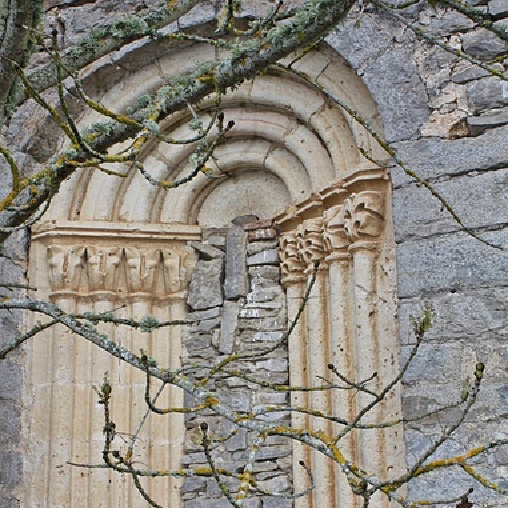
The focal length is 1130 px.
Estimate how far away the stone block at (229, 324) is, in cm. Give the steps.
Endpoints: (231, 300), (225, 354)
Real span ≈ 29.4 cm
Span in pixels = √((231 - 225)² + (354 - 300)²) = 54 px
Distance from the camera = focal length × real span / span in pixels = 1130 × 29.4 / 54 = 615.2 cm
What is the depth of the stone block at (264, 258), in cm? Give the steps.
Endpoints: (247, 259), (278, 256)
Real span ≈ 17.4 cm
Span in pixels = √((278 - 247)² + (259 - 256)²) = 31 px
Distance from the camera = focal length × real span / span in pixels = 1130 × 17.4 / 31 = 634.3 cm
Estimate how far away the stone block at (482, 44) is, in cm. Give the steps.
Endpoints: (465, 34), (503, 54)
Real span ≈ 20.7 cm
Span in pixels = √((503 - 465)² + (54 - 34)²) = 43 px
Distance from the camera = focal length × real span / span in pixels = 1130 × 20.7 / 43 = 544.0 cm
